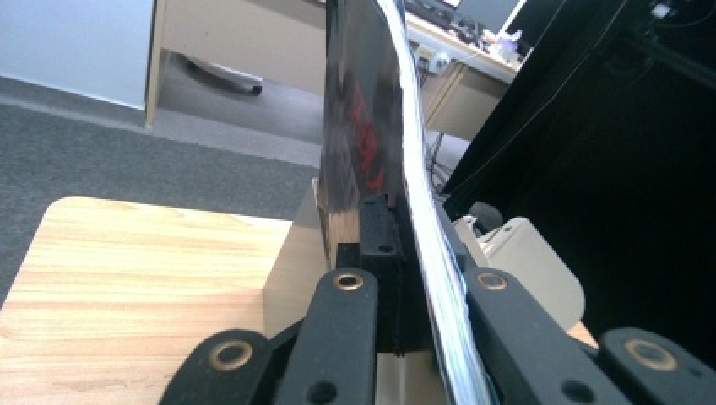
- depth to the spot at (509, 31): 2.19 metres
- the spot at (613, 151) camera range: 1.37 metres
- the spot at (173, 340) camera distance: 0.34 metres
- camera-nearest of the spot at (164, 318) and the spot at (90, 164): the spot at (164, 318)
